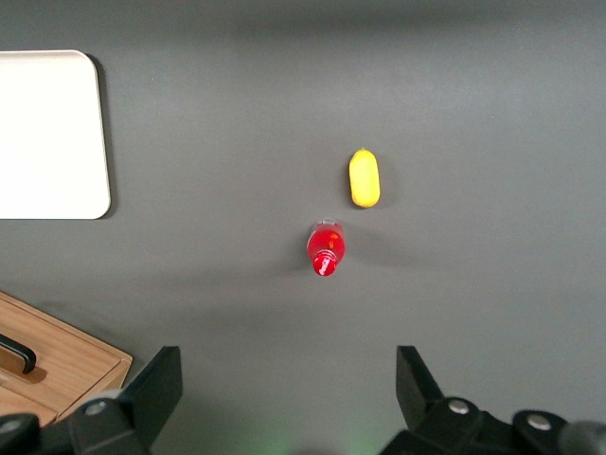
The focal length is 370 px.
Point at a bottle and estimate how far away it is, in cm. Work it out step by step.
Position in the image: (327, 241)
Edge pixels: (307, 247), (345, 247)
Size in the image = 345 - 307 = 38 px
Actual size: about 5.1 cm
Depth = focal length * actual size / size in the image = 370 * 5.1 / 38 = 49.7 cm
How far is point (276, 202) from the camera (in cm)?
59.9
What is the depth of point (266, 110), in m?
0.574
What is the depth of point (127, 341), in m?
0.654
